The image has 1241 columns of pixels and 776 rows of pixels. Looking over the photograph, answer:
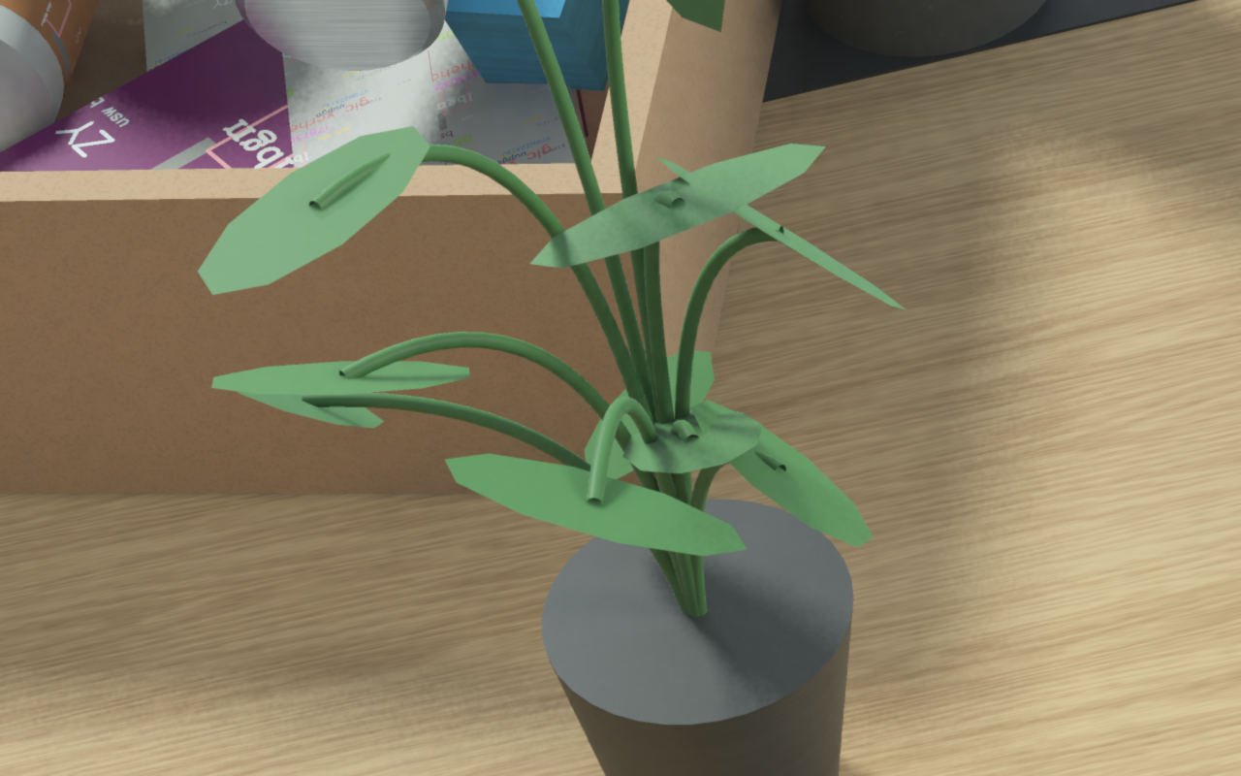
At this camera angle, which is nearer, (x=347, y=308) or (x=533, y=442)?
(x=533, y=442)

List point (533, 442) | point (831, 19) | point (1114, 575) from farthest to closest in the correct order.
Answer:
point (831, 19) → point (1114, 575) → point (533, 442)

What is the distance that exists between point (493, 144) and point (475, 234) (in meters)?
0.115

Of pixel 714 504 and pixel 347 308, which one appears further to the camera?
pixel 347 308

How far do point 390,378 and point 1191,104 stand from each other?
0.450 m

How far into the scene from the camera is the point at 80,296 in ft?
4.110

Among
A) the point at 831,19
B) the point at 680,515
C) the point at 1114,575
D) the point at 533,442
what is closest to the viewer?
the point at 680,515

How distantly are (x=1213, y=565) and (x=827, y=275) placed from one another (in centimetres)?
18.3

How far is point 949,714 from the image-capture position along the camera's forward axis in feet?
3.906

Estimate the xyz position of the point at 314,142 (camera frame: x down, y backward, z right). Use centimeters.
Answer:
(-8.0, -135.5, -9.9)

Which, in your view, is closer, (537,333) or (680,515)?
(680,515)

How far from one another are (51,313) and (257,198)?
0.282ft

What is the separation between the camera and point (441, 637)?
4.078 feet

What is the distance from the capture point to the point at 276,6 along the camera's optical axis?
128.9cm

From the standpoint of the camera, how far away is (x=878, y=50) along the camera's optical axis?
1418 mm

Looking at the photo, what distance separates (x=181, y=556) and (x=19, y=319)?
3.51 inches

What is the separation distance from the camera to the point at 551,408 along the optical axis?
4.119 feet

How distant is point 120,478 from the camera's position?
1.304 meters

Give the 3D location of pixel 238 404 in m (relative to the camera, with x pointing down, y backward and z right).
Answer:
(0.005, -1.274, -0.117)

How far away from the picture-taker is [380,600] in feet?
4.128

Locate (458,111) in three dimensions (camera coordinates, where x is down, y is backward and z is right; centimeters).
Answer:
(-8.9, -134.0, -5.2)

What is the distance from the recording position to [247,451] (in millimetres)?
1288

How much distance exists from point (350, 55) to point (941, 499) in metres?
0.233
